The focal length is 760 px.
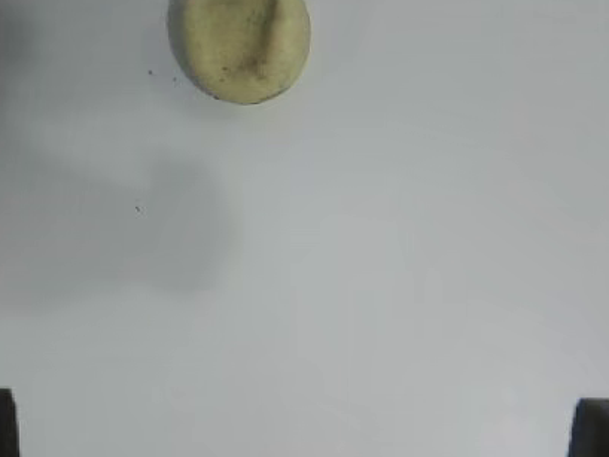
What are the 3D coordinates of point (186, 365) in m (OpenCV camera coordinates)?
(-0.053, 0.061, 0.340)

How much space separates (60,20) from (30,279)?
0.401ft

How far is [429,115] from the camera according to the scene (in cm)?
35.4

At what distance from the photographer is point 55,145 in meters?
0.35

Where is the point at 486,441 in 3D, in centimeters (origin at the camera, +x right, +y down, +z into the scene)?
(8.0, 9.3, 33.4)

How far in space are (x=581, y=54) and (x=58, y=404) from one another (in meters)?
0.28

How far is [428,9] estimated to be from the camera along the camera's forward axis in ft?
1.18

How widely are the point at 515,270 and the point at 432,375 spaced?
6.1 cm

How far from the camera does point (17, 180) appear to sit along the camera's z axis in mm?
351

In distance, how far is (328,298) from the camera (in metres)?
0.34

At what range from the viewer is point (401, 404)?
33.7 cm

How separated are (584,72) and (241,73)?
0.16 meters

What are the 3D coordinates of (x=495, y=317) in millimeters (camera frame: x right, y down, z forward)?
(85, 40, 341)

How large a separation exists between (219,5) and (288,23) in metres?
0.03

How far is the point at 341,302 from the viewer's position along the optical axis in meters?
0.34

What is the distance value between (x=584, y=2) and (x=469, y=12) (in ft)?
0.17

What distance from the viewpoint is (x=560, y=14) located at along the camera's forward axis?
360 mm

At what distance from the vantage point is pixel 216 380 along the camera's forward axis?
0.34 m
